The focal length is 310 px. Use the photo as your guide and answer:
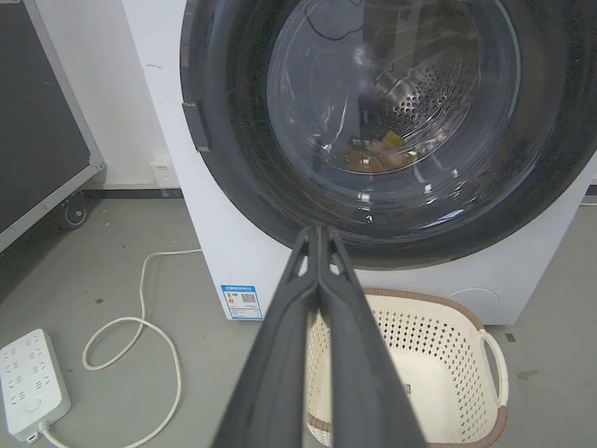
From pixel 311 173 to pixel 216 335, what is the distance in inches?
17.61

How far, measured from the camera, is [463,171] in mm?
411

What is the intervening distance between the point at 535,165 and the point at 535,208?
6.0 centimetres

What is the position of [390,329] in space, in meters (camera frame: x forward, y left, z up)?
(0.586, -0.180, -0.208)

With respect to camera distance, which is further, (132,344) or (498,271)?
(132,344)

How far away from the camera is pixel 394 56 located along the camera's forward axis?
1.201 feet

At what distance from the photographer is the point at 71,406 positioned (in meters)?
0.61

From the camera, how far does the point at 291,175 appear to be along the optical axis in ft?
1.46

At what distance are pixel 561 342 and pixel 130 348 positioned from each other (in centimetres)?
92.6

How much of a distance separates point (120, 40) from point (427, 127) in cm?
93.2

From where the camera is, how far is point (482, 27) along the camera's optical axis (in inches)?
12.62

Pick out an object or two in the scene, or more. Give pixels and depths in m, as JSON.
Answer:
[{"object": "basket", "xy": [424, 336], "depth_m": 0.570}, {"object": "power strip", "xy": [33, 382], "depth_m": 0.623}, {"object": "washing machine door", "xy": [399, 112], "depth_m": 0.409}]

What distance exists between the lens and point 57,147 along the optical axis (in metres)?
0.96

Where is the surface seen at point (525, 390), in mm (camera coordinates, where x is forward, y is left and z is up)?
(522, -420, -310)

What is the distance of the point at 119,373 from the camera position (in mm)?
653

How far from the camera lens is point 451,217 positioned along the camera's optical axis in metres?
0.42

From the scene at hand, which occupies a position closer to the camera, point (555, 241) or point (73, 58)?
point (555, 241)

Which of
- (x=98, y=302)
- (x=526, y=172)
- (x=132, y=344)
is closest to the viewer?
(x=526, y=172)
